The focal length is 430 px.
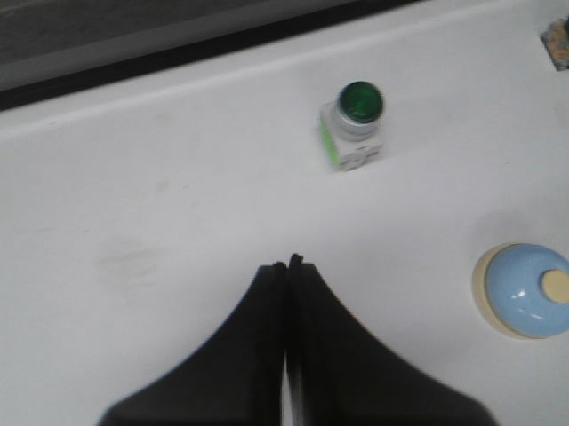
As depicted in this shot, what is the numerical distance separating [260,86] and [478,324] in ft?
0.74

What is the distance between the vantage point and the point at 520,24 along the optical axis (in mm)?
350

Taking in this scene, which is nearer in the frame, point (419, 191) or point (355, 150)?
point (355, 150)

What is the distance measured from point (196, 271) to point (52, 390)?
110 millimetres

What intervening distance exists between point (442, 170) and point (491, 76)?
8.8 cm

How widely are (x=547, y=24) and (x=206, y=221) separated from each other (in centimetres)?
31.1

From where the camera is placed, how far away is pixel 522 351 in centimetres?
28.4

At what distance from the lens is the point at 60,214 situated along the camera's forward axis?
0.29 m

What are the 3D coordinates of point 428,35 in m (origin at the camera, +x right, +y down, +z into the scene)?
(0.112, -0.125, 0.345)

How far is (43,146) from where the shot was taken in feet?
1.00

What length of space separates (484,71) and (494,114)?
3.6 cm

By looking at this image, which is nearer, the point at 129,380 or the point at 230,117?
the point at 129,380

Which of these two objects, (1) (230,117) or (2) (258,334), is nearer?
(2) (258,334)

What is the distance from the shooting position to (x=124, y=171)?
306 millimetres

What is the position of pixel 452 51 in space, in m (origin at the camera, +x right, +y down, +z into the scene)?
(0.130, -0.110, 0.342)

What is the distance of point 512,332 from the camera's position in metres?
0.28

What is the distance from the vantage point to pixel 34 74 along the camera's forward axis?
0.29 meters

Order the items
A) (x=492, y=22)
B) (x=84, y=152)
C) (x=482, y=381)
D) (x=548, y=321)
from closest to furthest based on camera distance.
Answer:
(x=548, y=321) < (x=482, y=381) < (x=84, y=152) < (x=492, y=22)

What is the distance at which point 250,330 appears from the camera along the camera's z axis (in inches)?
3.24

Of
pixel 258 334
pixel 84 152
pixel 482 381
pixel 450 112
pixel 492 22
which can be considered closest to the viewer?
pixel 258 334

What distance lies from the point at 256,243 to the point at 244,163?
0.06 metres

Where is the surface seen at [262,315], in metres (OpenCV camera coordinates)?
(-0.005, 0.025, 0.089)

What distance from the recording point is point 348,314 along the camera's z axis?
89mm
